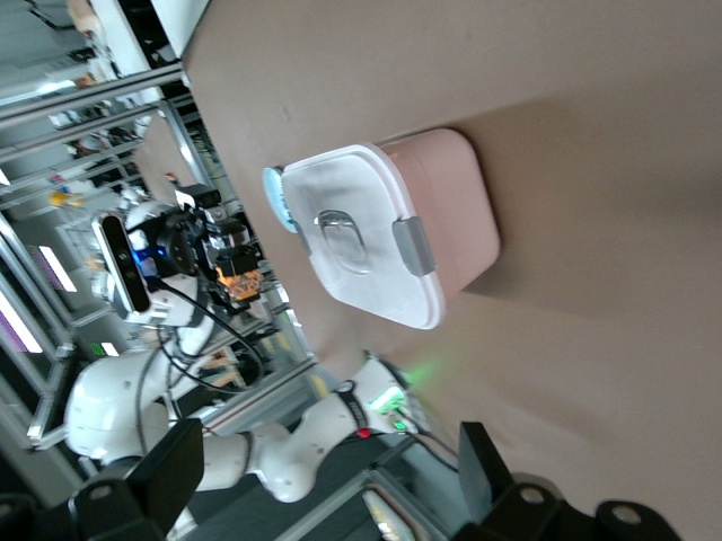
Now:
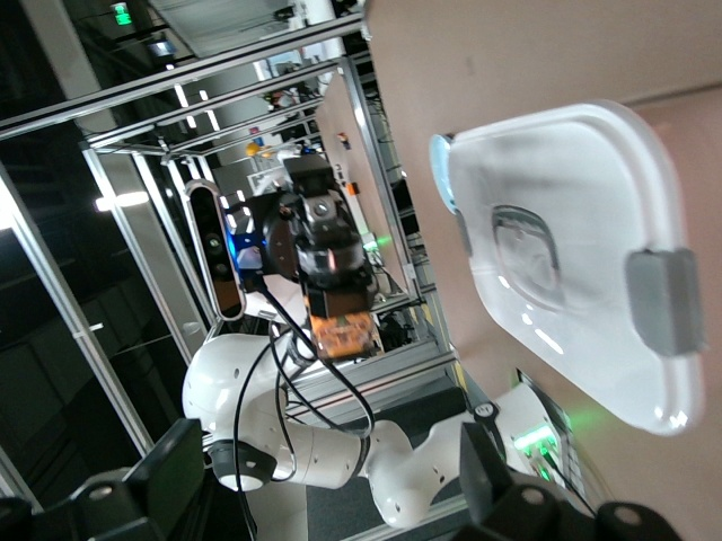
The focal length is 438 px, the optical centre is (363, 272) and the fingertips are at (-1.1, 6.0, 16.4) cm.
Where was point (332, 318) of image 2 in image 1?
[237, 275]
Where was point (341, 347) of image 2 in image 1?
[244, 293]
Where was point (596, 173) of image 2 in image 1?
[366, 180]
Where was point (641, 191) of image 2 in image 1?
[388, 188]
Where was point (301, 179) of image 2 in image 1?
[200, 198]
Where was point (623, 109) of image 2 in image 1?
[372, 147]
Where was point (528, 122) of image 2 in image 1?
[328, 156]
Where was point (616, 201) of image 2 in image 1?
[379, 195]
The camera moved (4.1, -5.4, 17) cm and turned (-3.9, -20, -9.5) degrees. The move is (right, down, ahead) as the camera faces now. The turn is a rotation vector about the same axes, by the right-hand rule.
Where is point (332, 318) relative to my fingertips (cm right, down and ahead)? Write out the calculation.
Match in image 1: (237, 275)
Lens distortion: small
With the camera's turn undone = (237, 275) rotated by (3.9, 20, 9.5) degrees = (396, 238)
Parallax in y = 238 - 318 = -80 px
Pixels from centre = 238 - 272 = -34 px
Depth = (focal length × move down - pixels from centre × move ahead) / parallax = (438 × (-5.4) - (-34) × 17) / (-80) = (-2365.2 - (-578)) / (-80) = -1787.2 / (-80) = 22.3 cm
Right of the camera = (x - centre x) × depth / focal length = (332 - 363) × 22.3 / 438 = -1.6 cm
Down from the camera = (y - centre y) × depth / focal length = (318 - 272) × 22.3 / 438 = 2.3 cm
Offset = (right, down, depth) - fingertips = (-1.6, 2.3, 22.3) - (-1.1, 6.0, 16.4) = (-0.5, -3.7, 5.9) cm
Is that point where the fingertips would close? no
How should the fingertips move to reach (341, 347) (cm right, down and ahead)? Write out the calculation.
Match in image 1: (244, 293)
Lens distortion: small
With the camera's turn undone = (244, 293) rotated by (3.9, 20, 9.5) degrees = (400, 256)
Parallax in y = 256 - 347 = -91 px
Pixels from centre = 256 - 272 = -16 px
Depth = (focal length × move down - pixels from centre × move ahead) / parallax = (438 × (-5.4) - (-16) × 17) / (-91) = (-2365.2 - (-272)) / (-91) = -2093.2 / (-91) = 23.0 cm
Right of the camera = (x - centre x) × depth / focal length = (341 - 363) × 23.0 / 438 = -1.2 cm
Down from the camera = (y - centre y) × depth / focal length = (347 - 272) × 23.0 / 438 = 3.9 cm
Offset = (right, down, depth) - fingertips = (-1.2, 3.9, 23.0) - (-1.1, 6.0, 16.4) = (-0.1, -2.1, 6.6) cm
Is that point where the fingertips would close? no
